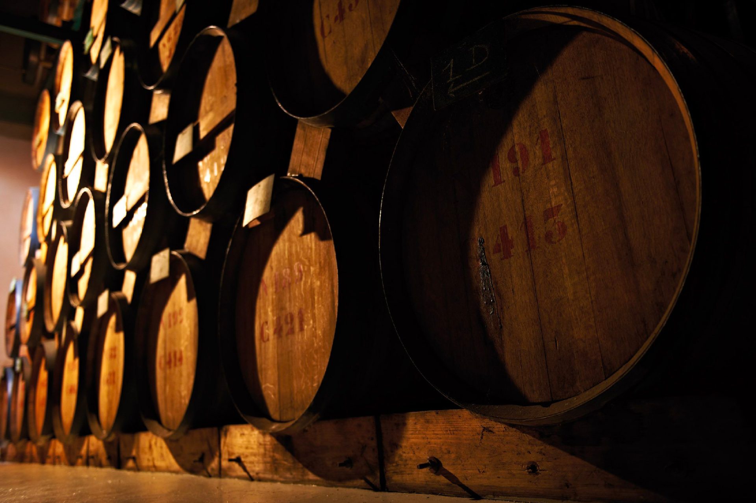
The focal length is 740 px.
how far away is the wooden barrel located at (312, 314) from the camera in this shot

About 169.4 cm.

